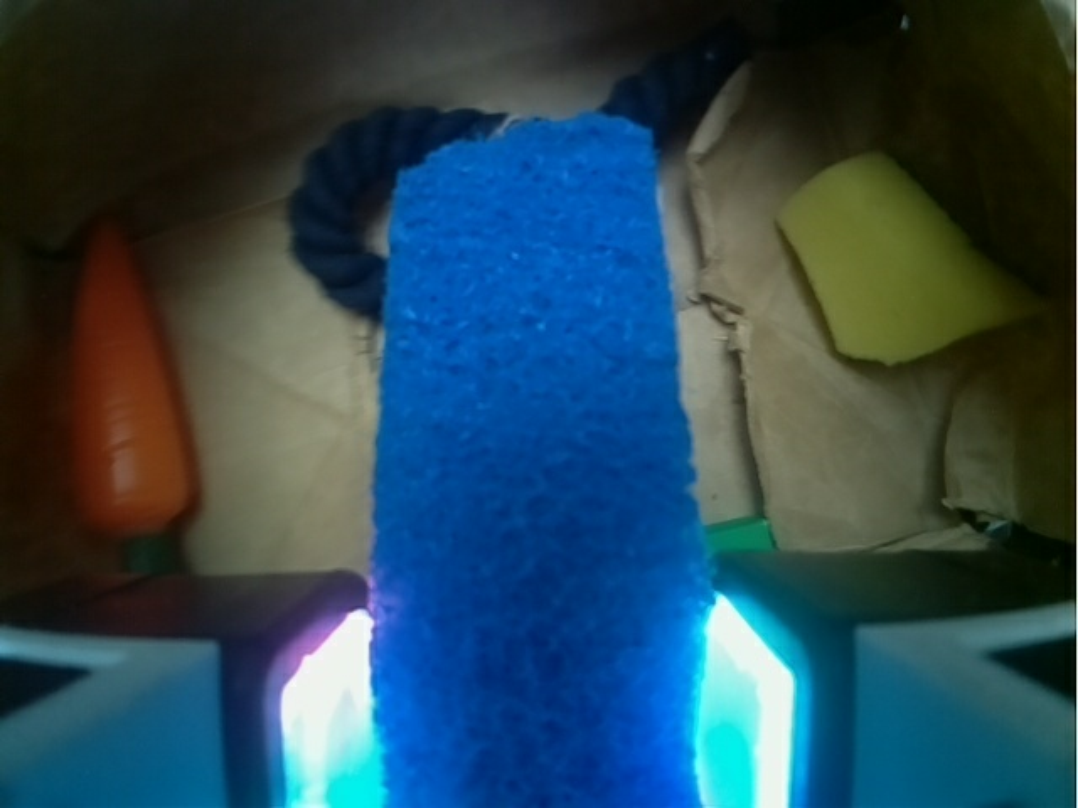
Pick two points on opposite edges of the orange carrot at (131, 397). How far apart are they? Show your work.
True span ≈ 3.2 cm
Edge pixels: (63, 407), (181, 391)
Span in pixels = √((181 - 63)² + (407 - 391)²) = 119 px
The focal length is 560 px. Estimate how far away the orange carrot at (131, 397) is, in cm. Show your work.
Depth = focal length · true span / span in pixels = 560 · 3.2 / 119 = 15.1 cm
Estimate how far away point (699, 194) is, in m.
0.150
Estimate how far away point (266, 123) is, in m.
0.159
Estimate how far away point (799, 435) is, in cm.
15.9
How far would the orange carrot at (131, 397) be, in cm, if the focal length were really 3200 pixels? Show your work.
Depth = focal length · true span / span in pixels = 3200 · 3.2 / 119 = 86.1 cm
